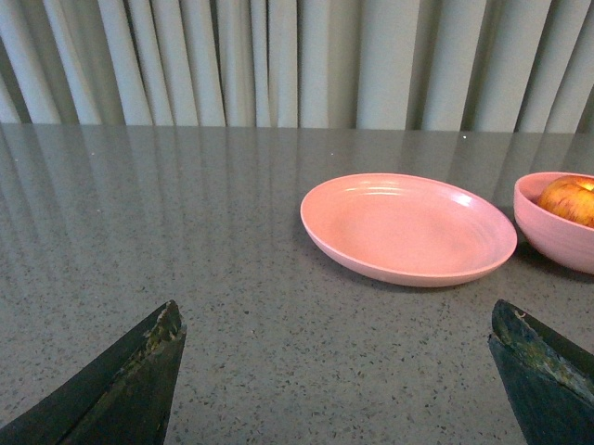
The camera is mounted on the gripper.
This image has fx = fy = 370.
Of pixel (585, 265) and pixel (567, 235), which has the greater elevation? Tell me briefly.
The one that's higher is pixel (567, 235).

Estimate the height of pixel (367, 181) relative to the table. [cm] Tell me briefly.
Relative to the table, the height of pixel (367, 181) is 2.3 centimetres.

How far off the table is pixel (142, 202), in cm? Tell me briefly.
Pixel (142, 202) is 0.0 centimetres above the table.

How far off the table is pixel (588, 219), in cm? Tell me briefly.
Relative to the table, the height of pixel (588, 219) is 4.6 centimetres.

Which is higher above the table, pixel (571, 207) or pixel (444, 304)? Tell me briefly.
The one that's higher is pixel (571, 207).

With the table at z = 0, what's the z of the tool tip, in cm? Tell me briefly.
To bring its tips level with the table, the hand must descend 11.6 centimetres.

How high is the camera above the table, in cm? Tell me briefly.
The lens's height over the table is 18.4 centimetres.

